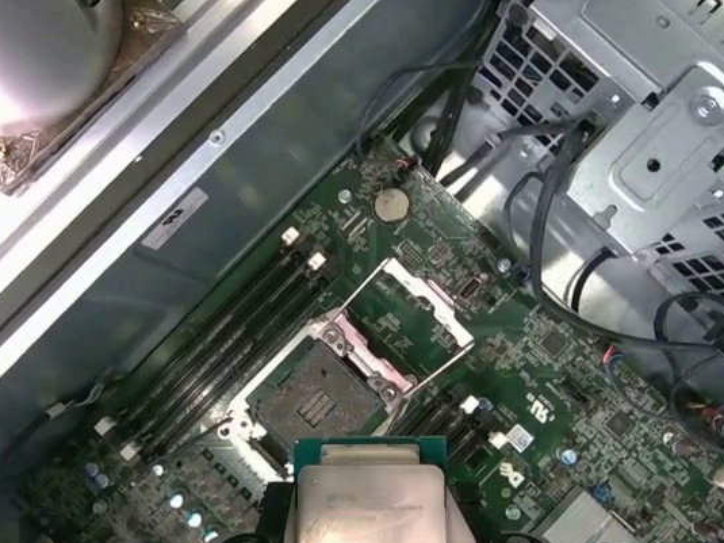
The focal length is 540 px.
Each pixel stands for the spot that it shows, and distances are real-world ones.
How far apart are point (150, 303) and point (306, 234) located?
0.329 ft

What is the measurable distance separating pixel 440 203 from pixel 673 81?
4.98 inches

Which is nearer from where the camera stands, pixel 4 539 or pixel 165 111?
pixel 4 539

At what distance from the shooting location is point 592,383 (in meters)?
0.31

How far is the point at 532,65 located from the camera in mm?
282

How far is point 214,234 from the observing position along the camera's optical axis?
25.4cm

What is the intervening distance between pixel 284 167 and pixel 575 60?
14.4 cm

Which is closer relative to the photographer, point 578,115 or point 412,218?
point 578,115

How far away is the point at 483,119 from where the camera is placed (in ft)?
1.13

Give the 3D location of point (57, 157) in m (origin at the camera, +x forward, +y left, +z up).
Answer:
(0.342, 0.198, 0.074)

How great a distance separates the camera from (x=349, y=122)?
0.933 ft

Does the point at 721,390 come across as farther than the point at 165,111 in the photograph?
No

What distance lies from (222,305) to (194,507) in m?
0.12

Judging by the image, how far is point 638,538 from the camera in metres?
0.30

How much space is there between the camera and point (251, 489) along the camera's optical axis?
0.30 m

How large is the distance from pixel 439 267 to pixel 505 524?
15.1 cm

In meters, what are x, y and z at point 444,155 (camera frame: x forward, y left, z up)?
(0.335, -0.050, 0.071)

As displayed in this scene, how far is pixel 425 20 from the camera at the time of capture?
26.0 cm

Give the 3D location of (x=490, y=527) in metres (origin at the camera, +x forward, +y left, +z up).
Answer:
(0.120, -0.029, -0.058)

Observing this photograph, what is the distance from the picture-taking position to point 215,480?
11.50 inches

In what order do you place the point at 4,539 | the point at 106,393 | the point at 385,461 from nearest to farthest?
1. the point at 385,461
2. the point at 4,539
3. the point at 106,393

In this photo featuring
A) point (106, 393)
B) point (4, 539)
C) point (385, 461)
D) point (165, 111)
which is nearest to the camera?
point (385, 461)

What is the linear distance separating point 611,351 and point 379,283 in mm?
131
